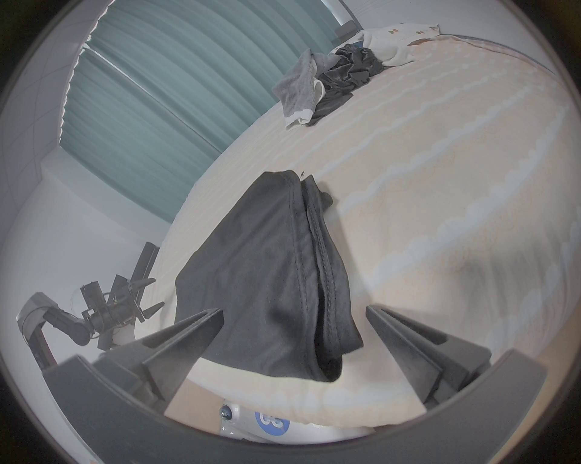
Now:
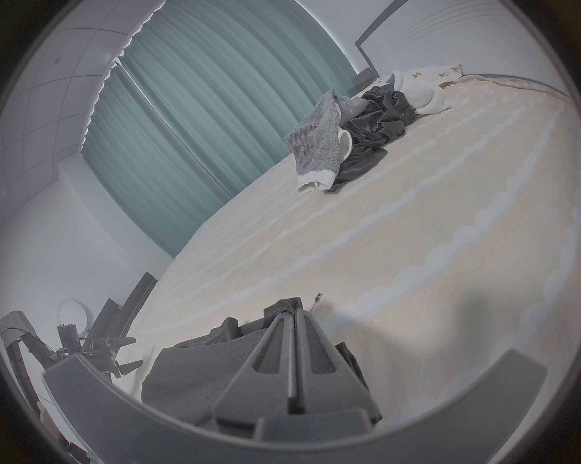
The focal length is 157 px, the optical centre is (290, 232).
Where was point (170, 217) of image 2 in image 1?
[161, 182]
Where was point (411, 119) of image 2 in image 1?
[378, 69]
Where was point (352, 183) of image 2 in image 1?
[325, 117]
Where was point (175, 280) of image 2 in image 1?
[184, 226]
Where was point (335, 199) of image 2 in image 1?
[313, 128]
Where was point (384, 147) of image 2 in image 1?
[352, 91]
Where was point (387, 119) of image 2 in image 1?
[355, 70]
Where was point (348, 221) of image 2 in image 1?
[320, 137]
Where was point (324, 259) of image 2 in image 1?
[305, 158]
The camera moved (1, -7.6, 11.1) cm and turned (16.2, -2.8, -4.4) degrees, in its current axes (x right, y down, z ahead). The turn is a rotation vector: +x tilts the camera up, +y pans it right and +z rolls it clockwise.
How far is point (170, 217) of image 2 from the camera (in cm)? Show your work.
Same point in image 1: (161, 182)
Lens distortion: too large to triangulate
Depth: about 176.4 cm
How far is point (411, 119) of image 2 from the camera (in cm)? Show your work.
Same point in image 1: (378, 69)
Lens distortion: too large to triangulate
Depth: about 25.3 cm
